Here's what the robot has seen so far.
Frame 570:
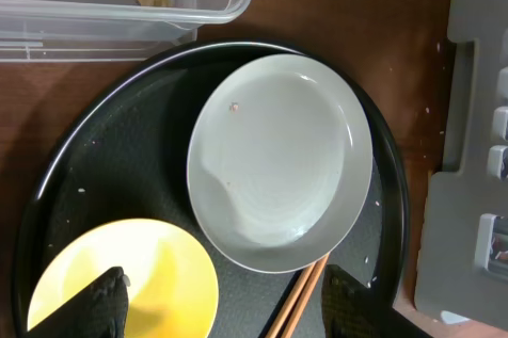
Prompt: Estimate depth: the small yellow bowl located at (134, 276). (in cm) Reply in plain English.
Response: The estimated depth of the small yellow bowl located at (134, 276) from the camera is 26.6 cm.

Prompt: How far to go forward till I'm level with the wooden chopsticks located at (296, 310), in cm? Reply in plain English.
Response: For the fingertips to be even with the wooden chopsticks located at (296, 310), the arm must advance 16.5 cm.

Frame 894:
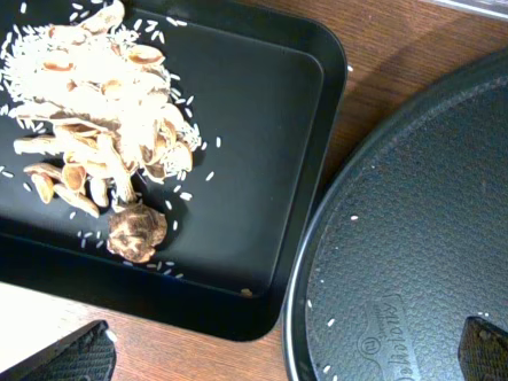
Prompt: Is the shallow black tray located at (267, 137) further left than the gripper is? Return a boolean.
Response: True

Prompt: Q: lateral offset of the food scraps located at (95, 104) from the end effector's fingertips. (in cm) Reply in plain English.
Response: For the fingers to line up with the food scraps located at (95, 104), the hand should shift 12.2 cm to the left.

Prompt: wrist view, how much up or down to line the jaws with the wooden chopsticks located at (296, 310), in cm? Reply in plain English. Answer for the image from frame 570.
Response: For the arm to point straight at the wooden chopsticks located at (296, 310), its up/down shift in the gripper's own frame is 20.3 cm down.

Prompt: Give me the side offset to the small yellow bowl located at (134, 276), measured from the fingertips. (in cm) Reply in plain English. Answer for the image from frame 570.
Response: The left/right displacement of the small yellow bowl located at (134, 276) relative to the tool tip is 7.1 cm to the left.

